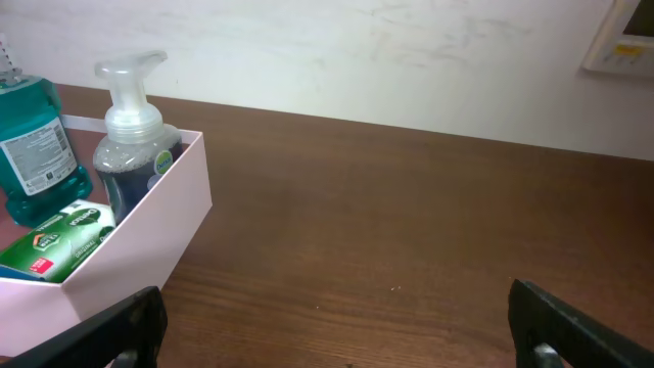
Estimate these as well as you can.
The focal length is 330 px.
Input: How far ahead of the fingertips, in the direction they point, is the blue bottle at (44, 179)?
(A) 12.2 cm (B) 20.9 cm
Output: (B)
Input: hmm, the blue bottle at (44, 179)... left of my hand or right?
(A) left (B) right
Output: (A)
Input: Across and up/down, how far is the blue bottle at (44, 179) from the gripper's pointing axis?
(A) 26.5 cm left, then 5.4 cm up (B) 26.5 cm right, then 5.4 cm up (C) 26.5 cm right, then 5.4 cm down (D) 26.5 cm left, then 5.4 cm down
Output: (D)
